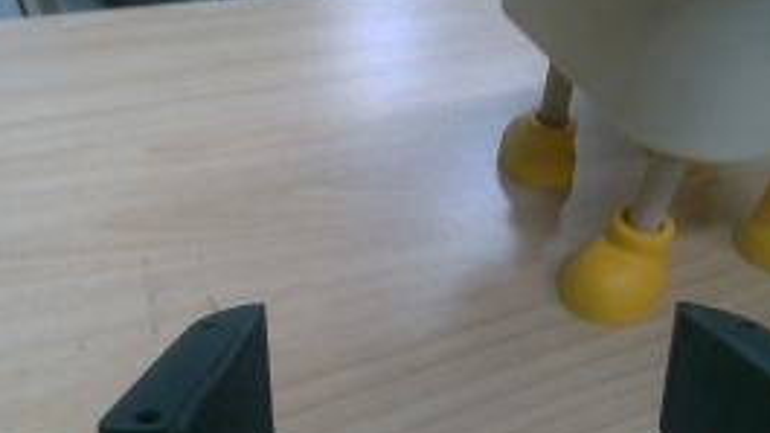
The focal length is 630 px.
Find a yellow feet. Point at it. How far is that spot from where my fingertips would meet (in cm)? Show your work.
Where the fingertips would meet: pixel (459, 352), depth: about 11.4 cm
Yellow feet: pixel (617, 274), depth: about 23.2 cm
Ahead = object depth - fingertip depth = 23.2 - 11.4 = 11.8 cm
Right of the fingertips: about 6.8 cm
Down from the fingertips: about -2.1 cm
Straight-line distance = sqrt(ahead^2 + right^2 + down^2) = sqrt(11.8^2 + 6.8^2 + (-2.1)^2) = 13.8 cm
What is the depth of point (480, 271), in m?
0.254
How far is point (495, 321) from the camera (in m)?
0.235
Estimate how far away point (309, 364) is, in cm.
21.4
